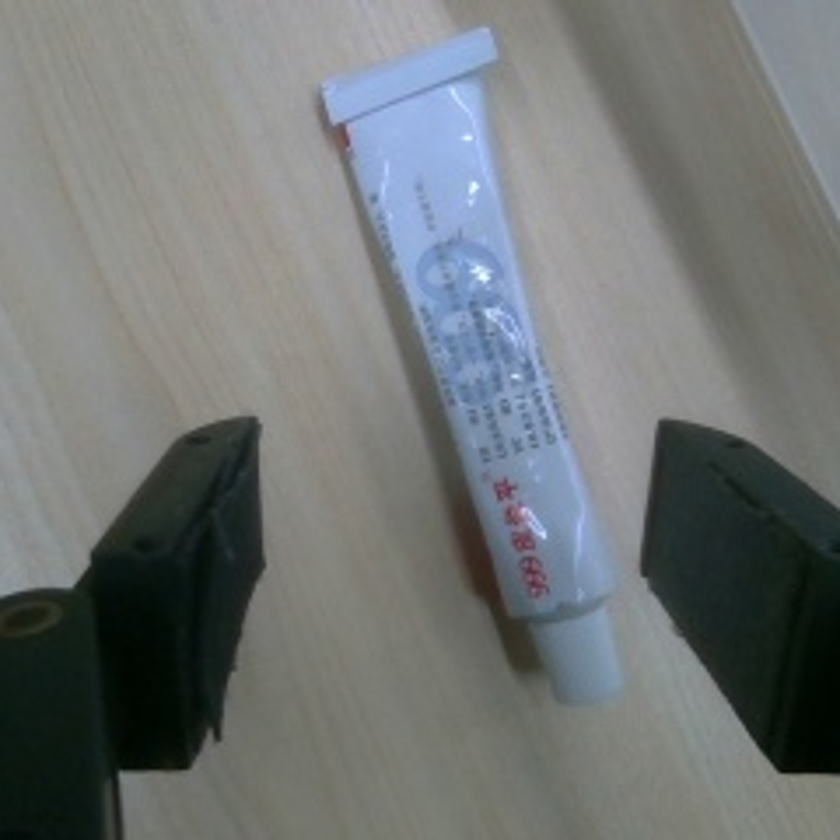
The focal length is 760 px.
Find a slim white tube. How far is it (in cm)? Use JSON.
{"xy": [477, 372], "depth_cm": 14.0}
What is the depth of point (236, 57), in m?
0.154
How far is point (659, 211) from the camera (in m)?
0.160
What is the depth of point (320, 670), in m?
0.152
